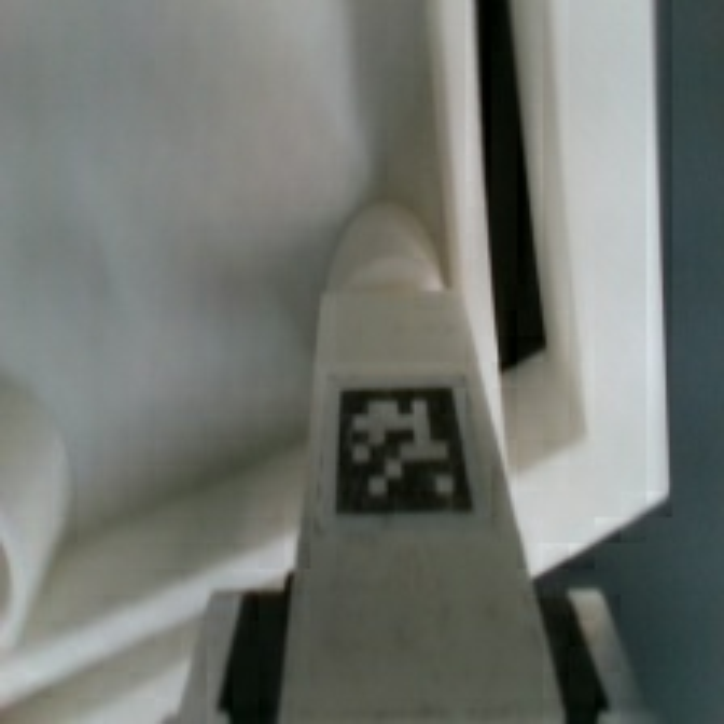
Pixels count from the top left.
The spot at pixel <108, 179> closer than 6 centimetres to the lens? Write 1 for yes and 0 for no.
0
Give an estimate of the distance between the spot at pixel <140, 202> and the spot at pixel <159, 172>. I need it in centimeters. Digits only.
0.6
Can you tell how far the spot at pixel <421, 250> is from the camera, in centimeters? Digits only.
13.2
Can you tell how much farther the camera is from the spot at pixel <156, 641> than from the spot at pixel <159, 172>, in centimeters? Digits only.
2.1
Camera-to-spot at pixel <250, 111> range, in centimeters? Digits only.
13.1
